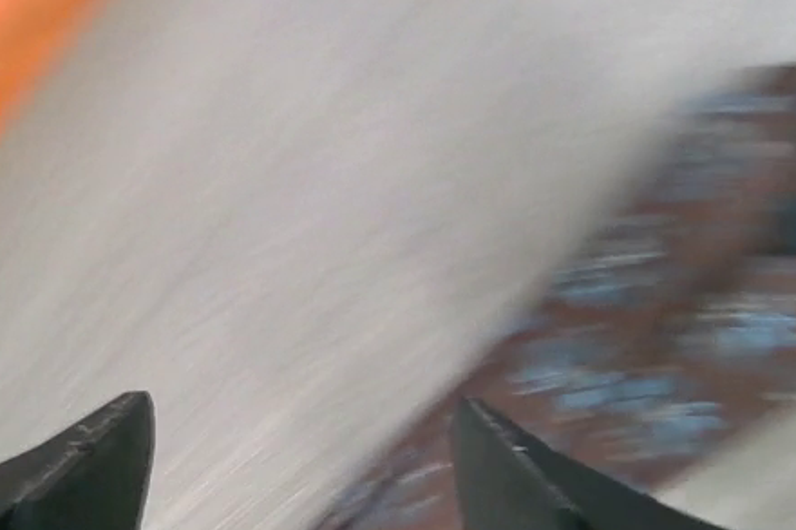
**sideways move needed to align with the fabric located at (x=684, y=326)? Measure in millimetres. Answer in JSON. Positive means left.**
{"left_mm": -110}

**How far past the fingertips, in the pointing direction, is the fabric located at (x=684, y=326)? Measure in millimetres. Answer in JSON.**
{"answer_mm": 47}

